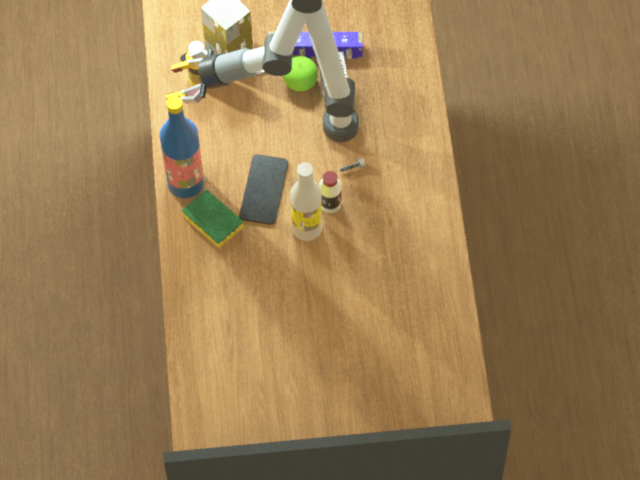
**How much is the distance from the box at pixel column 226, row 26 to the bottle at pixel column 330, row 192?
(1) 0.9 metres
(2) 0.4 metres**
2

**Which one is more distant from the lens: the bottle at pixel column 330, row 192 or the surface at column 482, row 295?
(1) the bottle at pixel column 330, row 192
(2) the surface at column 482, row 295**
2

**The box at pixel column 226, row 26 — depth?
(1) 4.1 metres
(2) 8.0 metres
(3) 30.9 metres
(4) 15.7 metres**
1

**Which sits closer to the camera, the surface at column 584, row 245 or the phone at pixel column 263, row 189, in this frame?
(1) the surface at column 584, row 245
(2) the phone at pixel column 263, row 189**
2

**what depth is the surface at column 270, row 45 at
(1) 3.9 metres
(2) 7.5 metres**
1

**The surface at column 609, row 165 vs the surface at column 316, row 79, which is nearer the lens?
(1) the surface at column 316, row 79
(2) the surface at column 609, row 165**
1

